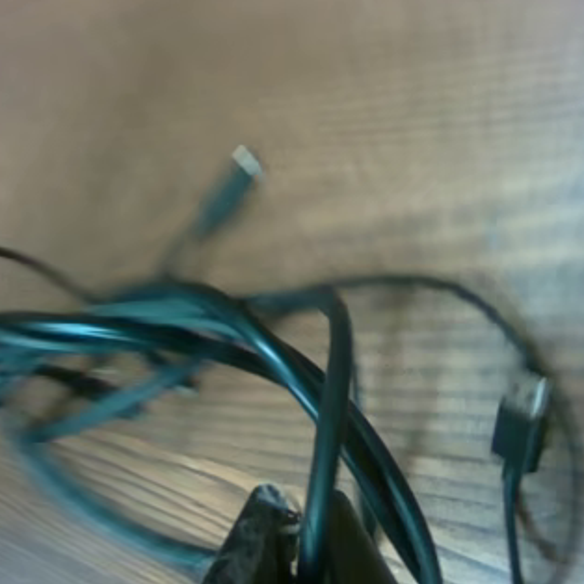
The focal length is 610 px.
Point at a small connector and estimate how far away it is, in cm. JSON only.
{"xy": [517, 438], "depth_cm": 18.6}
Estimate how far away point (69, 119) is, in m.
0.30
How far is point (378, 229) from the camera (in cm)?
21.2
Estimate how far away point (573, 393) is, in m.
0.18
